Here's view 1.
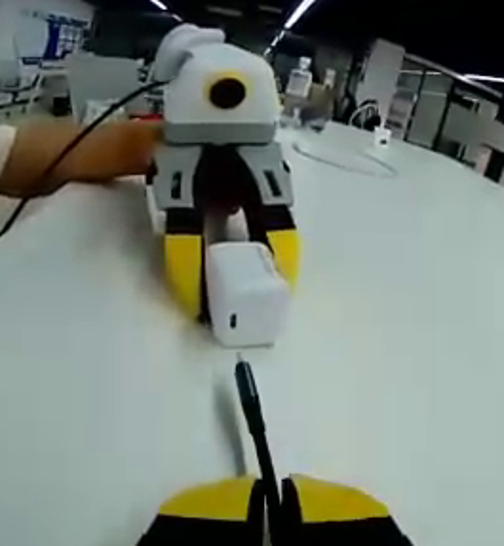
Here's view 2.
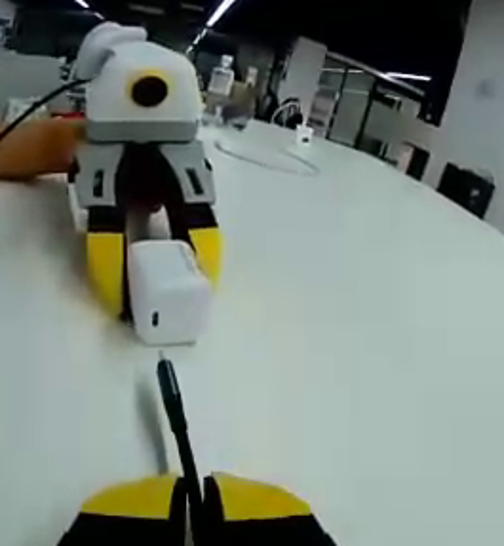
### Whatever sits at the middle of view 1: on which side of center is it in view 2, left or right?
Left

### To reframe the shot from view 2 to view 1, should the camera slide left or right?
Left

